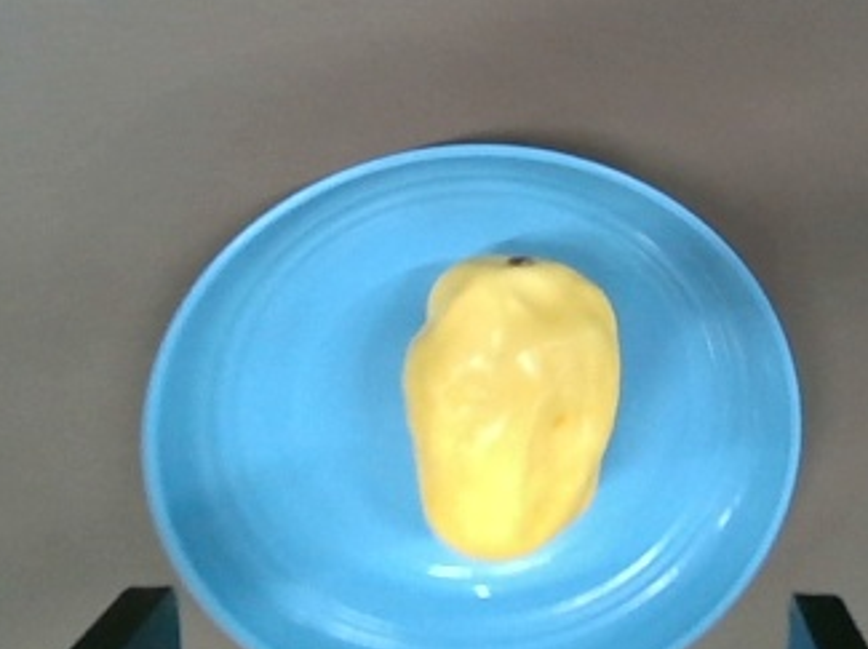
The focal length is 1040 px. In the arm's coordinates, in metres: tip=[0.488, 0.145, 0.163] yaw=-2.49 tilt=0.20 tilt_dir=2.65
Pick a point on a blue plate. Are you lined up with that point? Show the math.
Blue plate: at (279, 447)
Where the gripper would land: (479, 346)
Offset right in the picture ≈ -0.062 m
Offset up in the picture ≈ -0.050 m
Picture right, in the arm's axes = (cos(yaw), sin(yaw)) = (cos(-2.49), sin(-2.49)) = (-0.795, -0.606)
Picture up, in the arm's axes = (-sin(yaw), cos(yaw)) = (0.606, -0.795)
Move = offset right × picture right + offset up × picture up = -0.062 × (-0.795, -0.606) + (-0.050) × (0.606, -0.795) = (0.019, 0.077) m
New position = tip + move = (0.488, 0.145) + (0.019, 0.077) = (0.507, 0.222) m
Length of the move = √(0.019² + 0.077²) = 0.079 m
Lined up (within 0.02 m)? 0.079 ≥ 0.02, so no
